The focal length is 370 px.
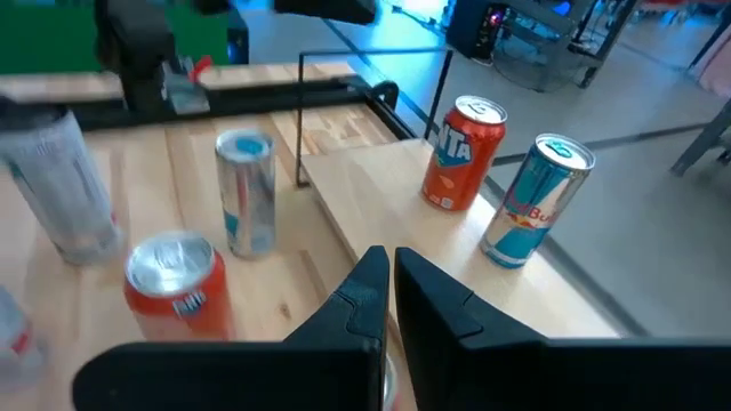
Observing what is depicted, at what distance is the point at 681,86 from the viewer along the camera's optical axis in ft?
12.385

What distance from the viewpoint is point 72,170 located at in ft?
1.017

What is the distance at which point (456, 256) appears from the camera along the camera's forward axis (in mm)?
393

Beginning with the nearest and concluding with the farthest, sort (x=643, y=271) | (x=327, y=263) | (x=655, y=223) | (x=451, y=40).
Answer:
1. (x=327, y=263)
2. (x=643, y=271)
3. (x=655, y=223)
4. (x=451, y=40)

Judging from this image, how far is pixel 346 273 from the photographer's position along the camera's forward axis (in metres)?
0.412

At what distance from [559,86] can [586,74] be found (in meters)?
0.296

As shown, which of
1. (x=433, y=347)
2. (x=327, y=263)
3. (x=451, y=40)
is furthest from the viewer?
(x=451, y=40)

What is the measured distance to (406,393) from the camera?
1.068 feet

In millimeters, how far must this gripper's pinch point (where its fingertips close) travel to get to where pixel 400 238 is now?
294

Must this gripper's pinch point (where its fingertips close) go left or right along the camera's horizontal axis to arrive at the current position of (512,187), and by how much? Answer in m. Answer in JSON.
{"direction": "right", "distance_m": 0.131}

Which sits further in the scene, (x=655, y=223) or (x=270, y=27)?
(x=270, y=27)

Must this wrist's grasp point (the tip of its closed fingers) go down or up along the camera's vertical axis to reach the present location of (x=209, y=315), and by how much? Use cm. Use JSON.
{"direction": "down", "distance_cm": 6.1}

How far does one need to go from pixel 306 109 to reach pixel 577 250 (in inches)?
64.06

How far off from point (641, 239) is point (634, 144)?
1137 mm

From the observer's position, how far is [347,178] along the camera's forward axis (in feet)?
1.522

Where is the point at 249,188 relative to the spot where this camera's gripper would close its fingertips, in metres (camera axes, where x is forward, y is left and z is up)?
(0.232, 0.115, 0.031)

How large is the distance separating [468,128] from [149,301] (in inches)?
12.28

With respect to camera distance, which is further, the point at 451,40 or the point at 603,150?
the point at 451,40

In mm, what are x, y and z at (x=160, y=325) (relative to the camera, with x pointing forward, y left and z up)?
(244, 134, -82)

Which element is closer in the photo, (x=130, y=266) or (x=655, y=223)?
(x=130, y=266)

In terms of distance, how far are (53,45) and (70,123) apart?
1251 millimetres

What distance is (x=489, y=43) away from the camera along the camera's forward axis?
10.994 ft

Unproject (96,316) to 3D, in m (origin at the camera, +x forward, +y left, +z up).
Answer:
(0.335, 0.243, -0.104)

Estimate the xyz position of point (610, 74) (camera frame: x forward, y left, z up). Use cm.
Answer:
(375.3, -252.3, 130.3)

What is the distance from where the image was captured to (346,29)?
3.468 metres

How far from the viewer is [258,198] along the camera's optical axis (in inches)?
13.92

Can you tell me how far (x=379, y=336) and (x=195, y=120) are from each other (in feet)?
2.016
